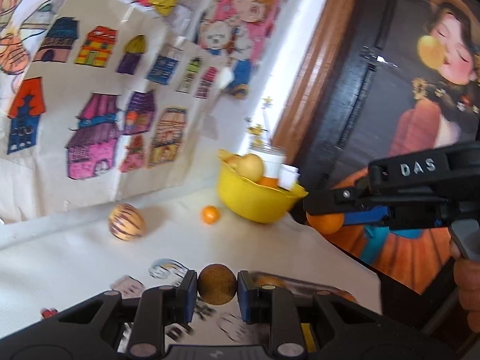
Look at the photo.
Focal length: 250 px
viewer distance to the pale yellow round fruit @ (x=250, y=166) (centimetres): 45.6
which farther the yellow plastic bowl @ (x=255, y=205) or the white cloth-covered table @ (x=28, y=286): yellow plastic bowl
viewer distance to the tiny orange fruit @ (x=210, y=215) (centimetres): 46.2
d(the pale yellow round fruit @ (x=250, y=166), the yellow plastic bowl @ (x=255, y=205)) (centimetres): 8.2
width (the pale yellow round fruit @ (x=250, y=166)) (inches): 2.1
